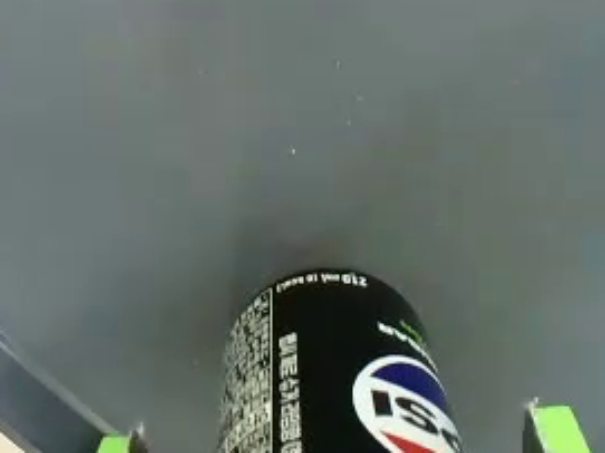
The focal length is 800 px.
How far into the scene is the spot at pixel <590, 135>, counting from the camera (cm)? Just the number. 19.5
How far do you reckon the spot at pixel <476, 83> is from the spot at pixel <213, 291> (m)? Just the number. 0.084
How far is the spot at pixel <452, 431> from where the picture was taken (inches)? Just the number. 5.9
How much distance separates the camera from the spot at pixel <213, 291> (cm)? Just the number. 20.6
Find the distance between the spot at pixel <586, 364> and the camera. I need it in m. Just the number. 0.220
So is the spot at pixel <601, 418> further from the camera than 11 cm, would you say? Yes
